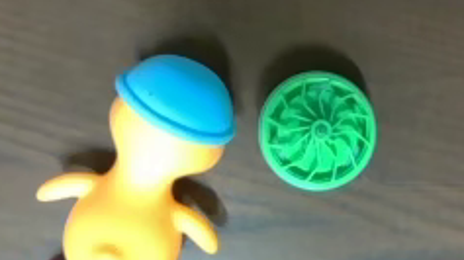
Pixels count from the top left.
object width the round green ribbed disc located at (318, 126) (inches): 2
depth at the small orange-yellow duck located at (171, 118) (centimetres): 25
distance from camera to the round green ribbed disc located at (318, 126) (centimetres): 27
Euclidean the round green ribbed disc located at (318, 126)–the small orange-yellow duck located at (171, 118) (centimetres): 6
